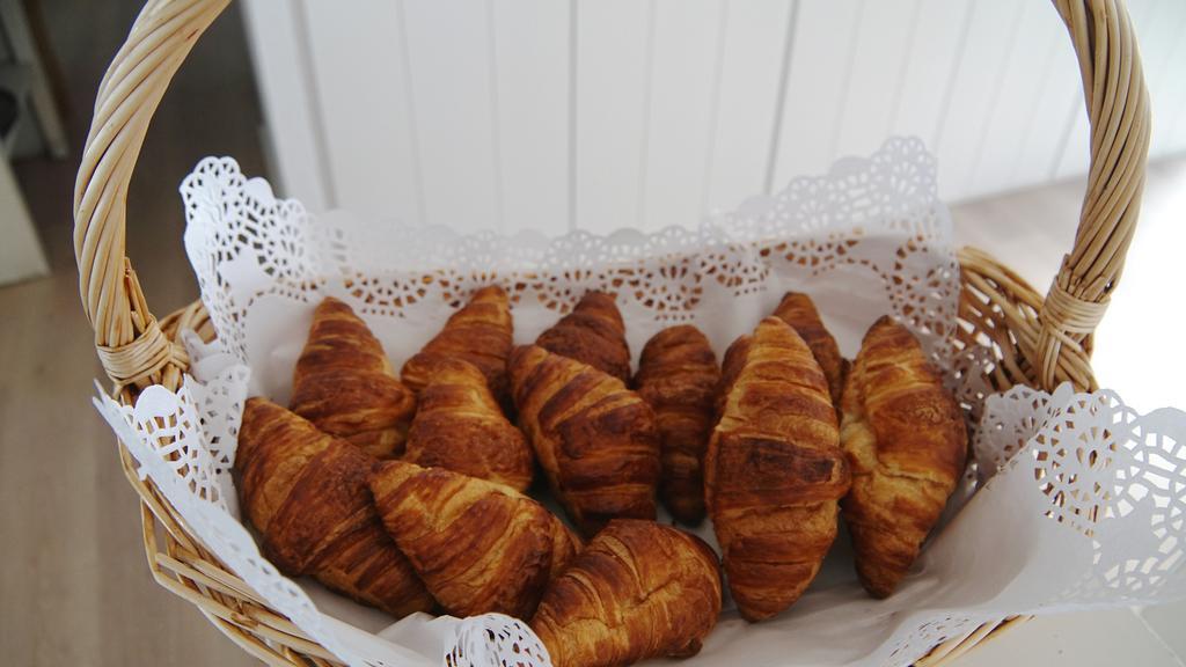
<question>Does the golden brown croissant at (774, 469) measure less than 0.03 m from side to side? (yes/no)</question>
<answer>no</answer>
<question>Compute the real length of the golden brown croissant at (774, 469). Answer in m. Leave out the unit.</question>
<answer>0.130</answer>
